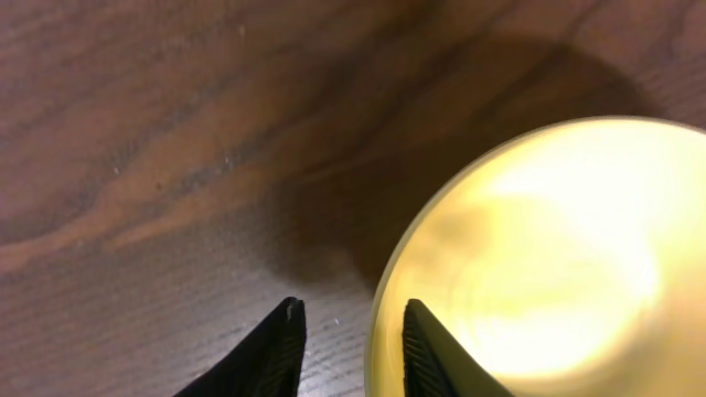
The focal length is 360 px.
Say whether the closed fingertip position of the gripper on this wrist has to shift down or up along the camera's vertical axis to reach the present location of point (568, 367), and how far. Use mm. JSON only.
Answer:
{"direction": "down", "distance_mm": 25}

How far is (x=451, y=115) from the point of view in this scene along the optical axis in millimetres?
130

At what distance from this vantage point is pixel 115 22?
131mm

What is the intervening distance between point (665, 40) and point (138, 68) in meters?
0.192

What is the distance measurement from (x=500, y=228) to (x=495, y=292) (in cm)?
2.2

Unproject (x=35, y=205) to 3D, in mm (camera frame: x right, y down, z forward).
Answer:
(-118, 3, 133)

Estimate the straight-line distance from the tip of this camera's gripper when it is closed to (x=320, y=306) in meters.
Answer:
0.039

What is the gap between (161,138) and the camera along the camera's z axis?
5.19 inches

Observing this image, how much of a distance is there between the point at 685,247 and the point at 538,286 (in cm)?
4.5

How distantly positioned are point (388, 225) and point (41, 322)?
0.445ft

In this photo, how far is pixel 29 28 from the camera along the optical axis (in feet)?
0.433

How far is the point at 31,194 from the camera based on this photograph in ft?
0.436

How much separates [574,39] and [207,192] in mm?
145

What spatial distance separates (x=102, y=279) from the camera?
0.133 meters

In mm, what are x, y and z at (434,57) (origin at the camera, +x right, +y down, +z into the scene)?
(31, -51, 130)

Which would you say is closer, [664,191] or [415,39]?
[664,191]

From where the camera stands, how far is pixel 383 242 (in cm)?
13.1

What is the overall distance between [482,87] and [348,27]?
5.4cm

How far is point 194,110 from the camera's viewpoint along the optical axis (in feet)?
0.431

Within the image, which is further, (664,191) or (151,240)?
(151,240)

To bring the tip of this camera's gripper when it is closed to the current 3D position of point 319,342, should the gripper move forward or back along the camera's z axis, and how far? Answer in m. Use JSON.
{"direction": "forward", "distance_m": 0.037}

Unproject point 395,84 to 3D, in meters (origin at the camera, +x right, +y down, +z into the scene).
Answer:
(0.017, -0.041, 0.130)

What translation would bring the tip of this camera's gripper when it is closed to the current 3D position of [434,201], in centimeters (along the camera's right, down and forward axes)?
(2.7, -3.3, 2.0)

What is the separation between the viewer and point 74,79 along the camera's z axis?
0.132 m
